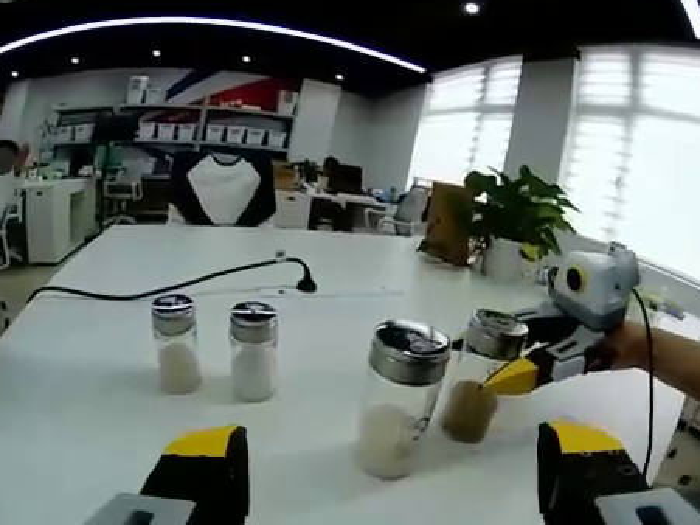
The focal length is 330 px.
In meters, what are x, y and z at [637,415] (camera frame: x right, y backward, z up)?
(0.397, -0.284, -0.212)

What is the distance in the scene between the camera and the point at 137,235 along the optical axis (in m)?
0.81

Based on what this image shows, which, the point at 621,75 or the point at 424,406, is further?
the point at 621,75

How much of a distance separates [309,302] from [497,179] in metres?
0.74

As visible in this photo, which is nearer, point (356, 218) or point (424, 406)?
point (424, 406)

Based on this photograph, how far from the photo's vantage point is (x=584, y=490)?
2.06 inches

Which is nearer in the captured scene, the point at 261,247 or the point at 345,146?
the point at 261,247

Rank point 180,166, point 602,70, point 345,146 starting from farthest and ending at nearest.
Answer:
point 345,146 > point 602,70 > point 180,166

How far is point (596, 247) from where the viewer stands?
1873 millimetres

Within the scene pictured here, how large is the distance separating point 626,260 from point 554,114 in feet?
9.08

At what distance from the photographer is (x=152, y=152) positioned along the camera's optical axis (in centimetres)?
401.9

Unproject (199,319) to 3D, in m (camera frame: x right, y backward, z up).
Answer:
(-0.218, -0.428, -0.077)

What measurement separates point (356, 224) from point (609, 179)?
2560 millimetres

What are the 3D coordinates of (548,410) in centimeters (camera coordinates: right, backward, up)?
(23.7, -31.1, -17.9)

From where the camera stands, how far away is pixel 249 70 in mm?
4439

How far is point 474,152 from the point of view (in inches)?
126.50

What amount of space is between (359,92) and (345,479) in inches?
229.37

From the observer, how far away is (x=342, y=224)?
12.831 ft

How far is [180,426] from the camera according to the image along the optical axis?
233 mm

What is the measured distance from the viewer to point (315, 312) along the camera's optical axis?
51.4cm

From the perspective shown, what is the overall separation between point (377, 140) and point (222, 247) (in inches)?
186.47

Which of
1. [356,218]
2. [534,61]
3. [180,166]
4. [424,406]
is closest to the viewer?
[424,406]

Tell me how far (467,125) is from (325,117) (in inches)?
98.64
